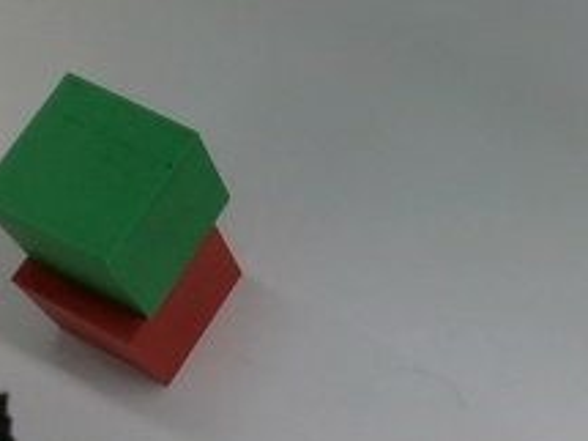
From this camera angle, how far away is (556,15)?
51.0 centimetres

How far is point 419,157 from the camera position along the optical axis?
0.49 metres

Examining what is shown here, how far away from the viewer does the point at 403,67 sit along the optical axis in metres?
0.51

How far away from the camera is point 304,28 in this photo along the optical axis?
52.3 centimetres

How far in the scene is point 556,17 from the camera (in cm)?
50.9

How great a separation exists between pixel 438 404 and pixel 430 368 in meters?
0.01

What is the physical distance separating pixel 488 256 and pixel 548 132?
0.06 m

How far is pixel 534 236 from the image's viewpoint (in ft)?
1.54

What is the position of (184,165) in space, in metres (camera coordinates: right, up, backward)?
(-0.035, 0.018, -0.398)

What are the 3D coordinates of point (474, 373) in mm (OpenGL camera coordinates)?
(66, -56, -450)

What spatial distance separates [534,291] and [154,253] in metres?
0.15

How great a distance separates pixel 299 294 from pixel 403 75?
10.4 centimetres

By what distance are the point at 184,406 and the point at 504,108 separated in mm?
171

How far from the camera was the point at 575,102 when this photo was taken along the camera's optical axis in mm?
491

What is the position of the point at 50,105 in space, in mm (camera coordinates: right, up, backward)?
(-78, 37, -404)

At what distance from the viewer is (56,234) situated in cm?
38.6

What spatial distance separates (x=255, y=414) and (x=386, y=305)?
6.2 cm

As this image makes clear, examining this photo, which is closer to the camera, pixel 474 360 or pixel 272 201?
pixel 474 360

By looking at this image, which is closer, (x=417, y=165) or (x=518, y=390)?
(x=518, y=390)

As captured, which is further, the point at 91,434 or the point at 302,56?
the point at 302,56

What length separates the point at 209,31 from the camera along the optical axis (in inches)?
20.75
